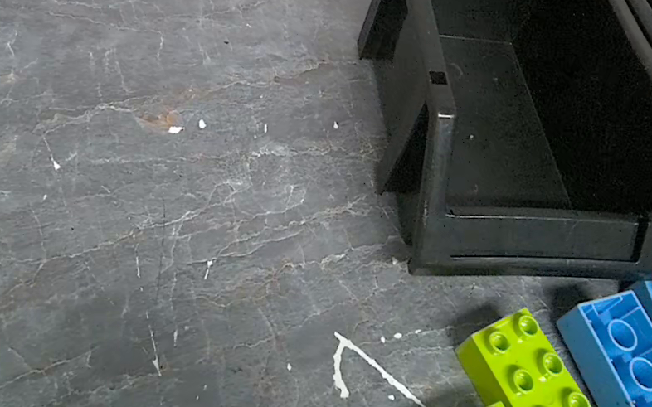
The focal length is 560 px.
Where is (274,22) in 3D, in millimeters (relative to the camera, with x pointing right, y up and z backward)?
(-33, 107, -340)

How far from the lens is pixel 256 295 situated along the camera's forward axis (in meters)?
0.250

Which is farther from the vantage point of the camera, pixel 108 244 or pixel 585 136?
pixel 585 136

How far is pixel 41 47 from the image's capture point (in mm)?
294

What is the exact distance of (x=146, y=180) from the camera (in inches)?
10.53

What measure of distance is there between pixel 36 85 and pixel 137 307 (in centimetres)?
12.9

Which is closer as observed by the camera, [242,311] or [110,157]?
[242,311]

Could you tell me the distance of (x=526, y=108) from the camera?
0.342 meters

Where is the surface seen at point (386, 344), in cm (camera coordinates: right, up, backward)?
(2.6, -5.7, -25.2)

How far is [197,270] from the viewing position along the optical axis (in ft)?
0.822

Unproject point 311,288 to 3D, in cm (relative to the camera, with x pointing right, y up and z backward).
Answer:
(-0.7, -3.5, -25.7)

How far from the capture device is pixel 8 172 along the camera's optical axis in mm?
254

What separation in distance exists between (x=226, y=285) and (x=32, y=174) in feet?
0.343

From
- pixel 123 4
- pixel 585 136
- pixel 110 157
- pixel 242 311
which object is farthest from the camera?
pixel 123 4

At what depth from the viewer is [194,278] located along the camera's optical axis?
0.248m

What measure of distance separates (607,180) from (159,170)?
0.739 feet

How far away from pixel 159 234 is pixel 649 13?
0.263 metres

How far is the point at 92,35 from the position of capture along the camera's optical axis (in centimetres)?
30.6

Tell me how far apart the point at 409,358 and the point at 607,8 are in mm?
194

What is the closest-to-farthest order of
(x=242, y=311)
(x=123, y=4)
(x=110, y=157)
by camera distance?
(x=242, y=311), (x=110, y=157), (x=123, y=4)

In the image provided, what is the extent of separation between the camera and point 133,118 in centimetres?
28.3

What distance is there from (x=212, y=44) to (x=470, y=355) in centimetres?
21.1

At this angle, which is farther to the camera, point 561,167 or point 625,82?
point 561,167
